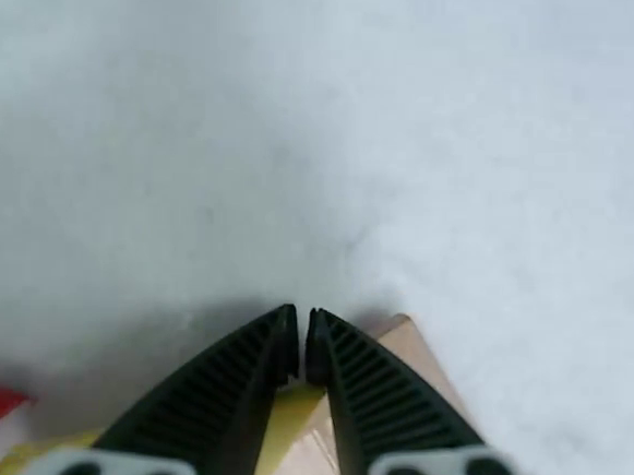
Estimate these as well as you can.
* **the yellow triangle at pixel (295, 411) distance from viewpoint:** 0.12 meters
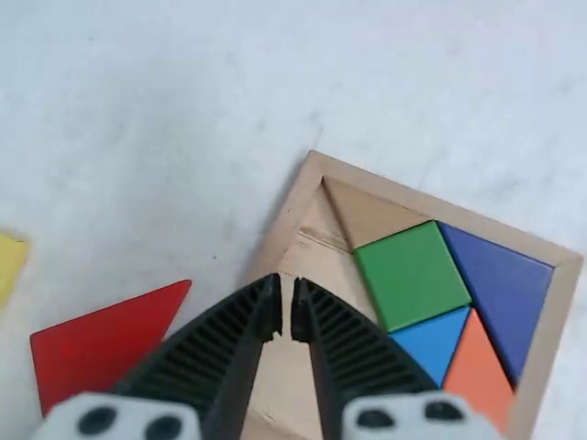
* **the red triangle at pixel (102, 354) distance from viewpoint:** 0.16 meters
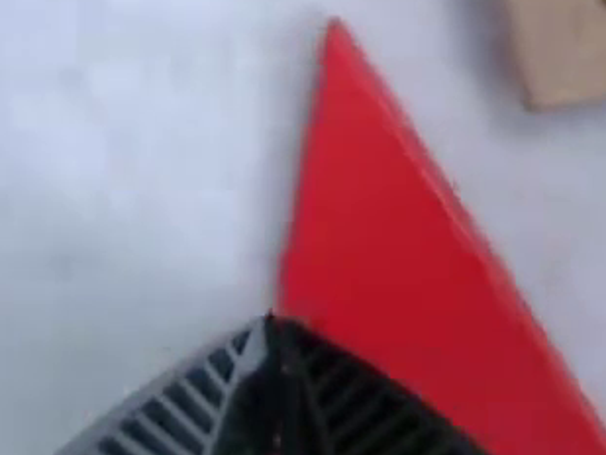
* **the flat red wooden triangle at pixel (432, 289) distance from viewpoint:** 0.11 meters
